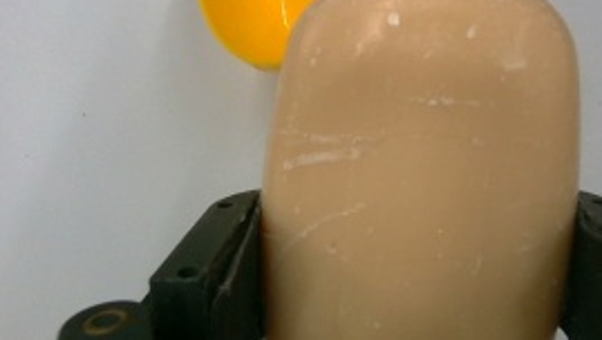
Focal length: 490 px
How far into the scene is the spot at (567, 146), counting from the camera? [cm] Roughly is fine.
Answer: 8 cm.
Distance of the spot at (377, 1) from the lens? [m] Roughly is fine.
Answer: 0.08 m.
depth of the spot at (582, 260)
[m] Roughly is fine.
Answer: 0.08 m.
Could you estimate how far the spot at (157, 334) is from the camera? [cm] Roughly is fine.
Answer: 7 cm.
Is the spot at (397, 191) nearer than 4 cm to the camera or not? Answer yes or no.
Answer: No.
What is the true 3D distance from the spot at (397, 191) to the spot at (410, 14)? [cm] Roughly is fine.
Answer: 3 cm.
